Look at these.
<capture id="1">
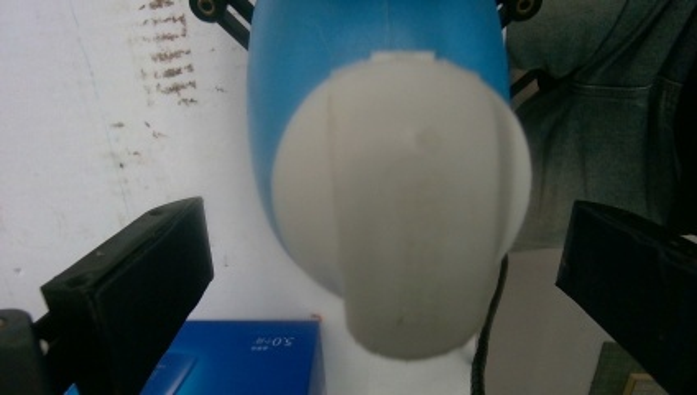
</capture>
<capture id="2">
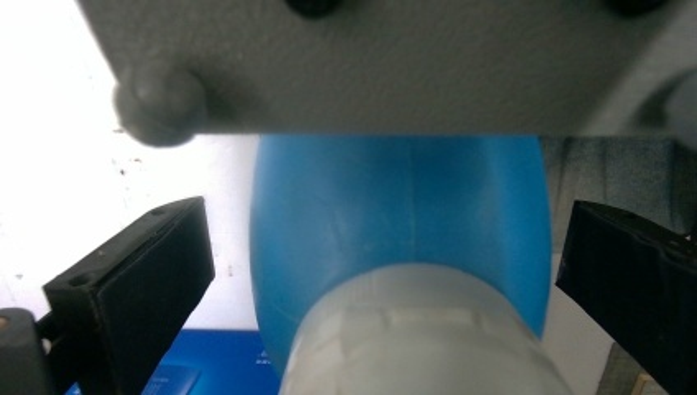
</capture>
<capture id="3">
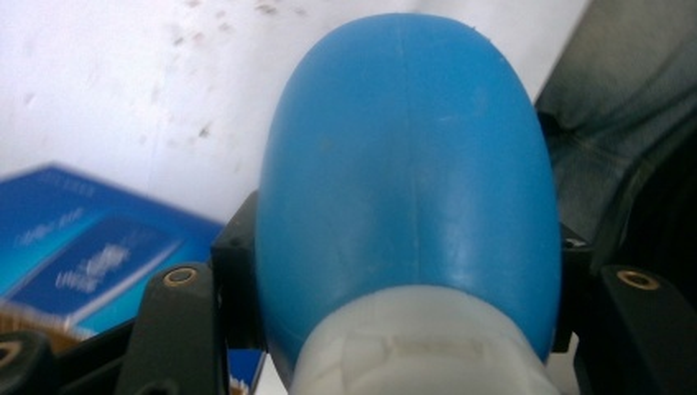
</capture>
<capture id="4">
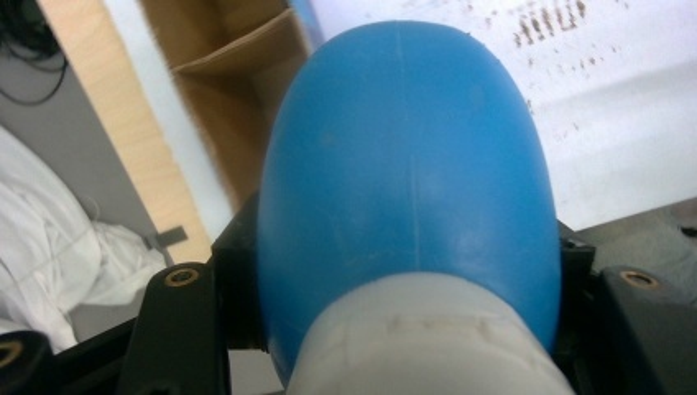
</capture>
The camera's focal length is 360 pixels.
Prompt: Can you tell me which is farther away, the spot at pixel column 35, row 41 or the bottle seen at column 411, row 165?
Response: the spot at pixel column 35, row 41

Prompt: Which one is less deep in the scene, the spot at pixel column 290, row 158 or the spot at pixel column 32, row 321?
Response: the spot at pixel column 290, row 158

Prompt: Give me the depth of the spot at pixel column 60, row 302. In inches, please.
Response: 48.5 in

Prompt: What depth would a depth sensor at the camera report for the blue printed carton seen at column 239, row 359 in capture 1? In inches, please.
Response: 11.1 in

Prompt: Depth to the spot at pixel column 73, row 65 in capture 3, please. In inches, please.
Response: 11.8 in

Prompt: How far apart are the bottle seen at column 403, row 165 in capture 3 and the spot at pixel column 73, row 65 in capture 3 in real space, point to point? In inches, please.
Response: 13.9 in

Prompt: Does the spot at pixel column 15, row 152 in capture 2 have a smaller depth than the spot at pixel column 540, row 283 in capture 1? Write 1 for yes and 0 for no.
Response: 1

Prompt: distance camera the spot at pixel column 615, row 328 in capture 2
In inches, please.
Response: 3.1 in

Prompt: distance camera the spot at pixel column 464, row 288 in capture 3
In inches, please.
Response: 2.5 in

